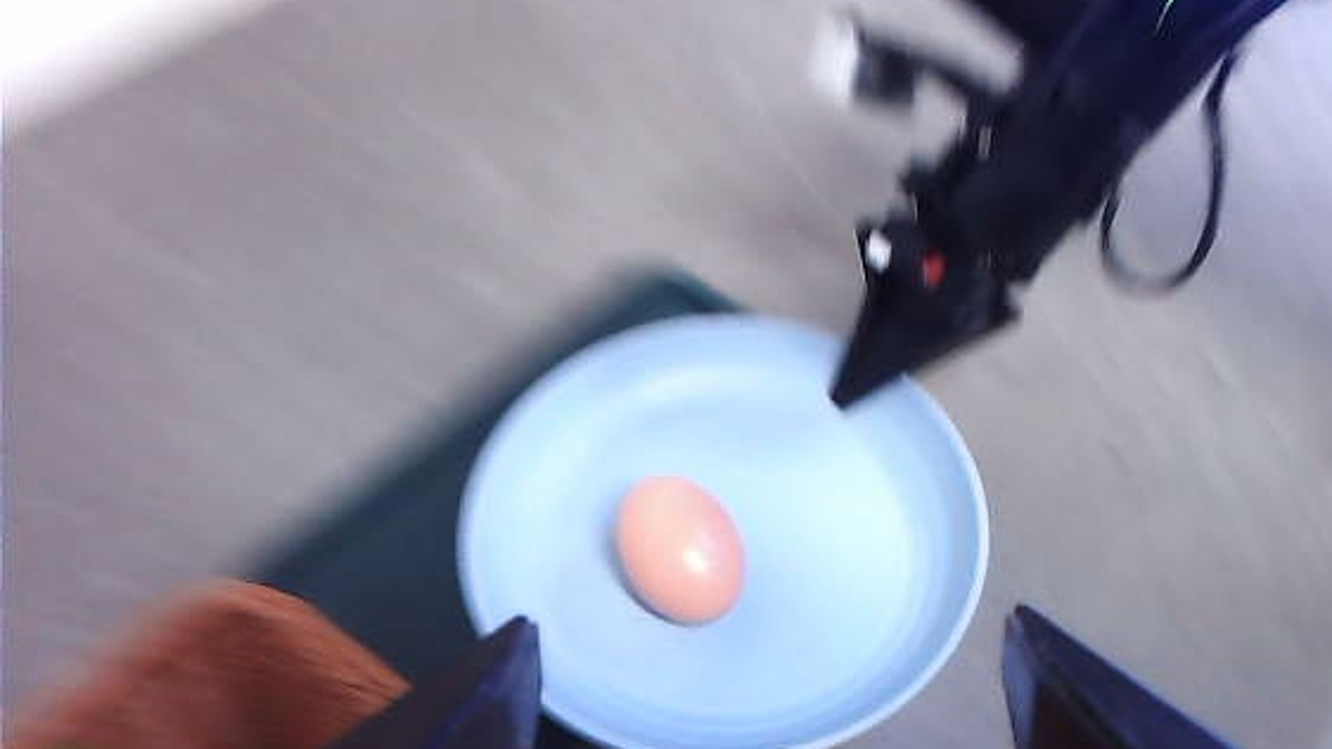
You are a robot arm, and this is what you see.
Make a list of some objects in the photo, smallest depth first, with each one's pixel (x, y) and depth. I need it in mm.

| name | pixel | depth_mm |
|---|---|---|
| orange egg | [679, 551] | 404 |
| dark green tray | [382, 562] | 471 |

